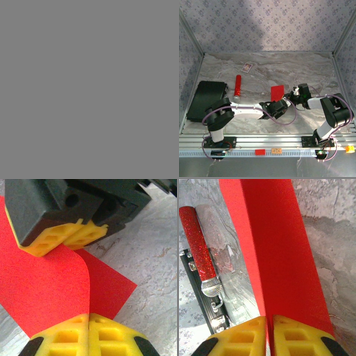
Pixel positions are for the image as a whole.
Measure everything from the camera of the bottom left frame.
how far ahead along the gripper direction is the paper at pixel (x=32, y=289)
Measure in centimeters. A rough figure will do.

5 cm

what sideways move puts the gripper in line with the paper at pixel (x=32, y=289)? Measure in centimeters. A rough figure will do.

left 5 cm

